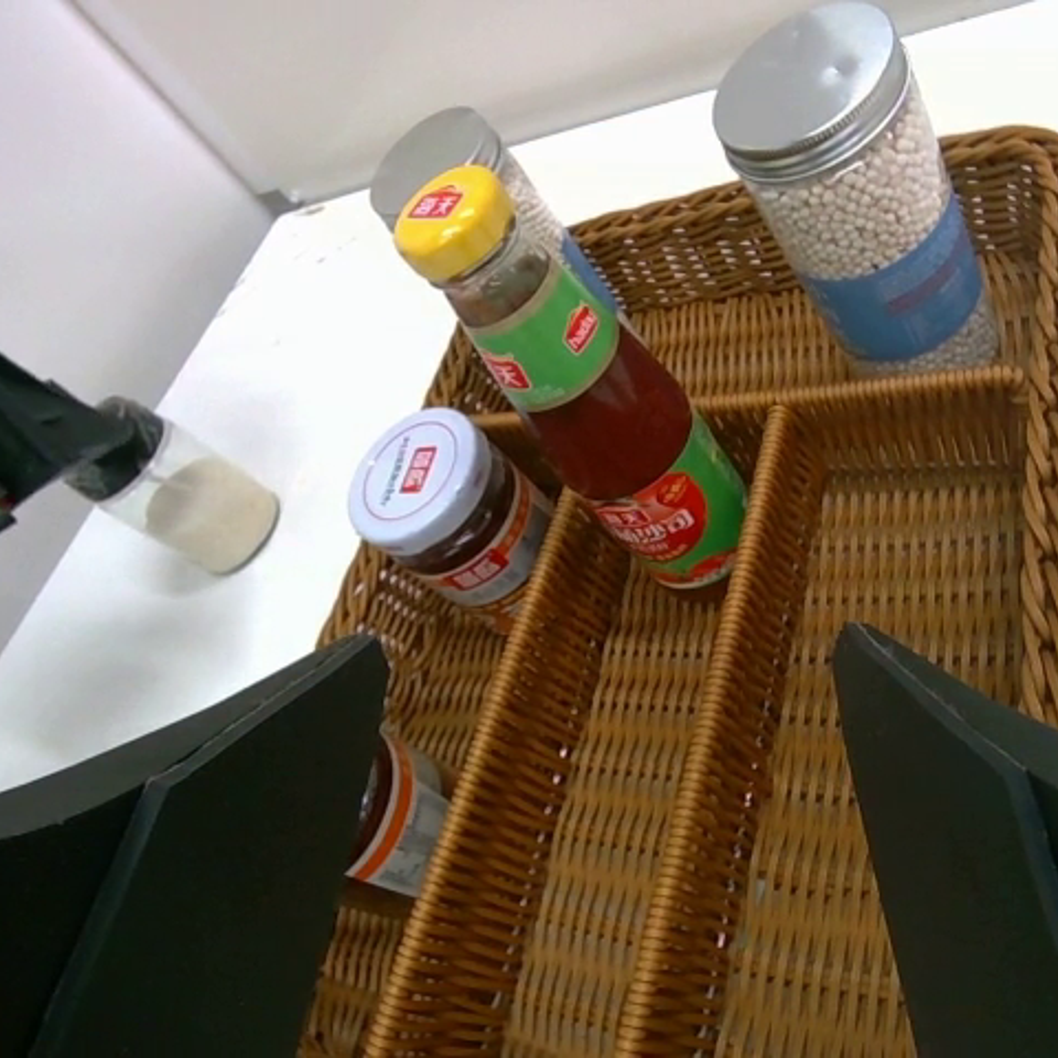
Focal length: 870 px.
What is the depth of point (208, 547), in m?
0.52
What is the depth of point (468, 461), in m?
0.32
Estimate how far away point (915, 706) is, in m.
0.11
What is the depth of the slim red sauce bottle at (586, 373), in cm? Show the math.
Actual size: about 4.3 cm
Edges: (526, 417), (637, 338)
Size in the image = sqrt((637 - 526)^2 + (417 - 338)^2) = 136 px
Distance = focal length * actual size / size in the image = 870 * 4.3 / 136 = 27.5 cm
